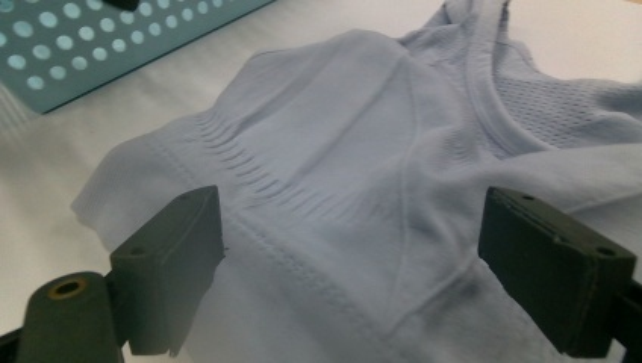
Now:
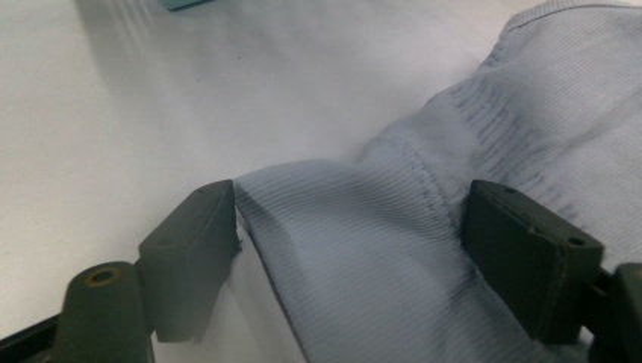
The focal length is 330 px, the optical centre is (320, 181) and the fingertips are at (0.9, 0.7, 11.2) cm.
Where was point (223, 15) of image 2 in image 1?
[82, 108]
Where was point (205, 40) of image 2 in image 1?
[68, 127]
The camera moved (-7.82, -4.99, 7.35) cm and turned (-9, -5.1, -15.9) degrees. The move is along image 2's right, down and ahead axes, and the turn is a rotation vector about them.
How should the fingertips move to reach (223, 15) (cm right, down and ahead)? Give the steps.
Match in image 1: (82, 108)
Lens distortion: small
With the camera's turn undone = (82, 108) rotated by (9, 5.1, 15.9) degrees = (146, -3)
Disparity in x = 146 - 223 = -77 px
Pixels from centre = 146 - 320 = -174 px
Depth = (focal length · move right - pixels from centre · move ahead) / disparity = (330 · (-7.82) - (-174) · 7.35) / (-77) = (-2580.6 - (-1278.9)) / (-77) = -1301.7 / (-77) = 16.9 cm
Right of the camera = (x - centre x) · depth / focal length = (223 - 320) · 16.9 / 330 = -5.0 cm
Down from the camera = (y - centre y) · depth / focal length = (15 - 181) · 16.9 / 330 = -8.5 cm
From the fingertips = (right, down, depth) - fingertips = (-5.0, -8.5, 16.9) - (0.9, 0.7, 11.2) = (-5.9, -9.2, 5.7) cm
Between the fingers? no
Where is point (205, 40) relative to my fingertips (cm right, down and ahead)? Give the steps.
Match in image 1: (68, 127)
Lens distortion: small
With the camera's turn undone = (68, 127) rotated by (9, 5.1, 15.9) degrees = (130, 14)
Disparity in x = 130 - 205 = -75 px
Pixels from centre = 130 - 320 = -190 px
Depth = (focal length · move right - pixels from centre · move ahead) / disparity = (330 · (-7.82) - (-190) · 7.35) / (-75) = (-2580.6 - (-1396.5)) / (-75) = -1184.1 / (-75) = 15.8 cm
Right of the camera = (x - centre x) · depth / focal length = (205 - 320) · 15.8 / 330 = -5.5 cm
Down from the camera = (y - centre y) · depth / focal length = (40 - 181) · 15.8 / 330 = -6.8 cm
From the fingertips = (right, down, depth) - fingertips = (-5.5, -6.8, 15.8) - (0.9, 0.7, 11.2) = (-6.4, -7.5, 4.6) cm
Between the fingers? no
